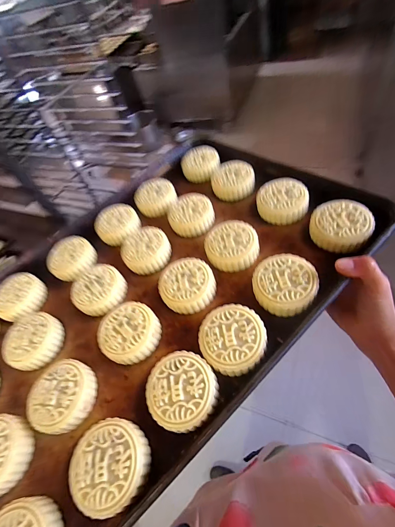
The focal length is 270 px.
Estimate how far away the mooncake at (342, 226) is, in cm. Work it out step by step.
Opposite edges: (308, 226), (375, 226)
Actual span ≈ 8.5 cm
Apparent span = 375 − 308 = 67 px
Distance = focal length × actual span ÷ apparent span = 270 × 8.5 ÷ 67 = 34.3 cm
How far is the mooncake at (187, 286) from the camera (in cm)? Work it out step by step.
Opposite edges: (157, 286), (216, 286)
Actual span ≈ 7.6 cm
Apparent span = 216 − 157 = 59 px
Distance = focal length × actual span ÷ apparent span = 270 × 7.6 ÷ 59 = 34.8 cm
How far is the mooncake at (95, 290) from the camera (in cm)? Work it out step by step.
Opposite edges: (75, 307), (121, 273)
Actual span ≈ 8.0 cm
Apparent span = √((121 − 75)² + (307 − 273)²) = 57 px
Distance = focal length × actual span ÷ apparent span = 270 × 8.0 ÷ 57 = 37.9 cm
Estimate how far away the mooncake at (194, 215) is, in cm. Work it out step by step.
Opposite edges: (166, 215), (215, 215)
Actual span ≈ 7.7 cm
Apparent span = 215 − 166 = 49 px
Distance = focal length × actual span ÷ apparent span = 270 × 7.7 ÷ 49 = 42.4 cm
